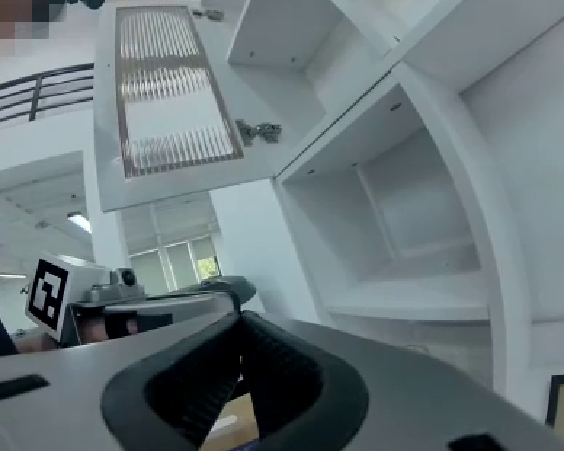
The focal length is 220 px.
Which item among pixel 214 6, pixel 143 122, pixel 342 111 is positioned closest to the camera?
pixel 342 111

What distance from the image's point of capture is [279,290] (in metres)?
1.080

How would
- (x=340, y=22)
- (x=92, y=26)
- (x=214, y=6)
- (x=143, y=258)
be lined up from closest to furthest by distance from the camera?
(x=340, y=22), (x=214, y=6), (x=92, y=26), (x=143, y=258)

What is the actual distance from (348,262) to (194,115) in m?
0.412

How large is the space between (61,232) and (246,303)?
3.573 m

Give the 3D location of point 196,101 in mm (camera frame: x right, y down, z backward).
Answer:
(-163, -248, -374)

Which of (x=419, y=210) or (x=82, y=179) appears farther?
(x=82, y=179)

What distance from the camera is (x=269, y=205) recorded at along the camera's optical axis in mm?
968

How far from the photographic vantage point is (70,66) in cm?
137.2

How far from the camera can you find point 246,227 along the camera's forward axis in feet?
4.122

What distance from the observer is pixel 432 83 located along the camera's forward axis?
0.185m

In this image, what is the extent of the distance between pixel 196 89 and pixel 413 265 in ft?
1.825

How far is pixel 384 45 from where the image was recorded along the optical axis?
7.00 inches

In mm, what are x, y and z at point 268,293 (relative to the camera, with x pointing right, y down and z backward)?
(-71, 377, -1204)

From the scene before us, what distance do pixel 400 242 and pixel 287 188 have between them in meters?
0.303

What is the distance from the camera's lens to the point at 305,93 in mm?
529

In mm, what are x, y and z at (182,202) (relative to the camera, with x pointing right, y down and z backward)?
(-1732, -384, -3561)

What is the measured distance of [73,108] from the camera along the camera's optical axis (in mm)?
1397

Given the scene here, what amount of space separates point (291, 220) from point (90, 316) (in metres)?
0.329

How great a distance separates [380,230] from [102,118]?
2.015 ft

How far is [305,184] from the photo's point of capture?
424 millimetres

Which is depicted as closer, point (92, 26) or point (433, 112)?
point (433, 112)

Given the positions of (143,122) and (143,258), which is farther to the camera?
(143,258)
